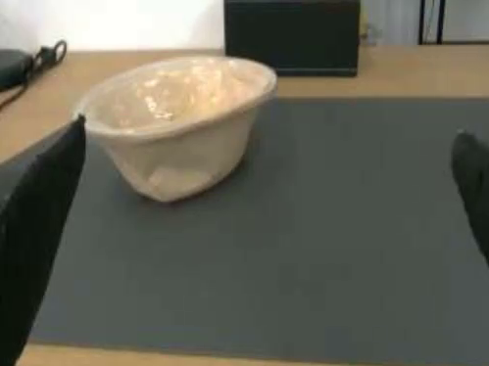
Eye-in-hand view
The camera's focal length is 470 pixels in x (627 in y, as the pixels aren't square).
The z-distance from the camera to the pulp bowl located at (x=176, y=123) is 37.7 cm.
Measured across, the pulp bowl located at (x=176, y=123) comes to 15.7 cm.
